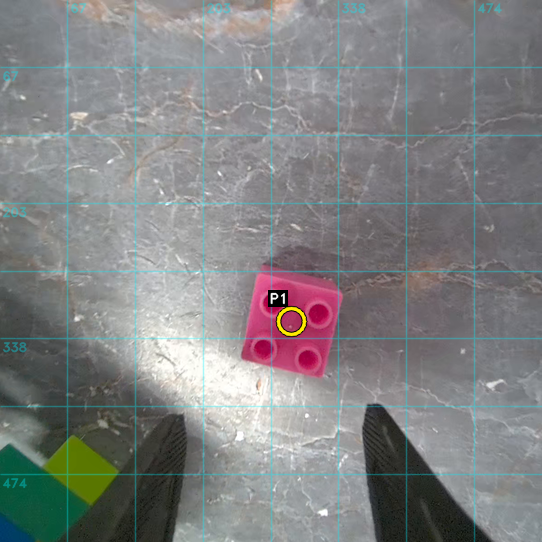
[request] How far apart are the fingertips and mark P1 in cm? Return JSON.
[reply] {"value_cm": 3.6}
